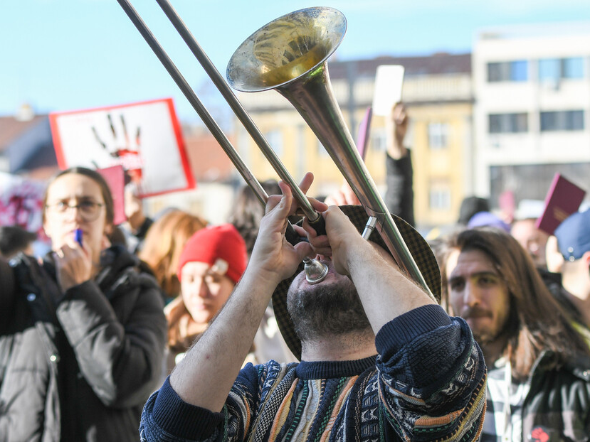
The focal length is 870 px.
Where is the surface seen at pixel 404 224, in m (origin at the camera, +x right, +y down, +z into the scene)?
(0.30, 0.01, 2.40)

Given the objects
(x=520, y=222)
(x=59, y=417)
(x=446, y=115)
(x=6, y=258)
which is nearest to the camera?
(x=59, y=417)

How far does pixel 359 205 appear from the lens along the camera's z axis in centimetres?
238

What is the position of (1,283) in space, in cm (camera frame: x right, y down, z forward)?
(-121, 26, 356)

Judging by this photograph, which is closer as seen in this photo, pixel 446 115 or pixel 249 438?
pixel 249 438

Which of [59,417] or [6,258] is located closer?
[59,417]

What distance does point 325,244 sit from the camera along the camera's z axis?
225 cm

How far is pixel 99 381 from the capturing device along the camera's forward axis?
130 inches

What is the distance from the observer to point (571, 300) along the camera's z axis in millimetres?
4426

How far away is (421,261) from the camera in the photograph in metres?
2.41

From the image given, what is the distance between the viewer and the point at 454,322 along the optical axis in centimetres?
196

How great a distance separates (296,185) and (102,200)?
1.89m

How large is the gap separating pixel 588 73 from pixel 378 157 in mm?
11078

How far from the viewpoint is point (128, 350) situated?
133 inches

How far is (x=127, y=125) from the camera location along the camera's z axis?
16.5 feet

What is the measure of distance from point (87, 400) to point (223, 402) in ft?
4.98

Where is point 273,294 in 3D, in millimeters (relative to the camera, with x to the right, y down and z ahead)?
(-61, 211, 2499)

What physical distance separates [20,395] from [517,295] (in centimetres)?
201

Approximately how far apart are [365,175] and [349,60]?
12.9m

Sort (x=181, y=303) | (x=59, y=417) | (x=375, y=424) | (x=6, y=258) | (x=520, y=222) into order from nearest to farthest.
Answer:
(x=375, y=424), (x=59, y=417), (x=181, y=303), (x=6, y=258), (x=520, y=222)

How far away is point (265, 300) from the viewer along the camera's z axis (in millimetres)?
2139

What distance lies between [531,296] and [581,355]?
301mm

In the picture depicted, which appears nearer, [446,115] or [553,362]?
[553,362]
